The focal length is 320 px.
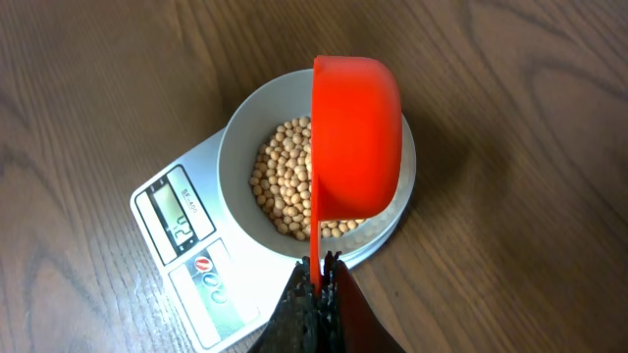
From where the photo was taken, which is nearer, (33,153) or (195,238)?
(195,238)

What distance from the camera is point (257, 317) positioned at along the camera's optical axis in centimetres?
23.6

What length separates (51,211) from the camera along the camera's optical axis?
30.2cm

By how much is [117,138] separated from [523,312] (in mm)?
380

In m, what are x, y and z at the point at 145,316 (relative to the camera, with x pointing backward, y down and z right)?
(-0.268, 0.120, -0.140)

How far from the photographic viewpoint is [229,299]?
243 mm

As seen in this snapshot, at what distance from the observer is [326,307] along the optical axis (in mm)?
69

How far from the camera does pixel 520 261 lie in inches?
9.43

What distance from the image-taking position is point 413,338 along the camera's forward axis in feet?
0.779

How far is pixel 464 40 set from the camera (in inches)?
11.16

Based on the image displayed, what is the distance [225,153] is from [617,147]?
0.299 meters

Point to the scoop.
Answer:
(356,138)

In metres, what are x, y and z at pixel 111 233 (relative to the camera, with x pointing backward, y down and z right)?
(-0.288, 0.054, -0.182)

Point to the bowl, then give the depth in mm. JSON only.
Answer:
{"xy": [234, 147], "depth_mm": 209}

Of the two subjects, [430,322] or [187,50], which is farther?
[187,50]

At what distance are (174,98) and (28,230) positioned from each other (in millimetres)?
186

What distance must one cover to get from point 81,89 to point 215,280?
0.250 meters

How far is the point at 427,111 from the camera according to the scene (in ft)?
0.898

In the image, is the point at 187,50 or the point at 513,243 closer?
the point at 513,243
